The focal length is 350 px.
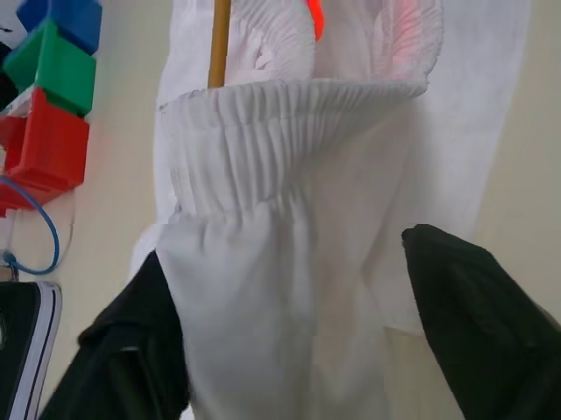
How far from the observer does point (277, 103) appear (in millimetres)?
62

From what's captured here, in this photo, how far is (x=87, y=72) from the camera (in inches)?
20.46

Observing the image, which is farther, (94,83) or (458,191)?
(94,83)

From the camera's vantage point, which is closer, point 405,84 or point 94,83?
point 405,84

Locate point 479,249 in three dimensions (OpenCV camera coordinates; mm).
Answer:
(43, 8, 73)

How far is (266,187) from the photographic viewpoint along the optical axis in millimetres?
64

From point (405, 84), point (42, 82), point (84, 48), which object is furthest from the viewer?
point (84, 48)

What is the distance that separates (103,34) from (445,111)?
56.7 centimetres

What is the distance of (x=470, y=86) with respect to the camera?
0.211 meters

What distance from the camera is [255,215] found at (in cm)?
6.2

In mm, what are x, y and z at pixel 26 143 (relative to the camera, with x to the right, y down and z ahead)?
(-301, -82, 406)

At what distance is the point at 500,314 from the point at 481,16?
0.768 feet

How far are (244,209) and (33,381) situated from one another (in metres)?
0.456

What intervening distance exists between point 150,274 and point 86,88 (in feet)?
1.817

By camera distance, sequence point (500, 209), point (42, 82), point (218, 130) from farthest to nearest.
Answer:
point (42, 82) > point (500, 209) > point (218, 130)

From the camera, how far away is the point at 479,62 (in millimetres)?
212

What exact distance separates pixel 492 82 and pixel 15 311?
497 mm

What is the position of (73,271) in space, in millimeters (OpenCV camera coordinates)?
(-252, 73, 419)

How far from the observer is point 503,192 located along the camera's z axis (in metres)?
0.190

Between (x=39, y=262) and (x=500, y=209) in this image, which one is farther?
(x=39, y=262)

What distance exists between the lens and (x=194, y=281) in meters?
0.059

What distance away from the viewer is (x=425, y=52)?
10.6 cm

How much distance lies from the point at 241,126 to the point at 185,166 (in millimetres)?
12
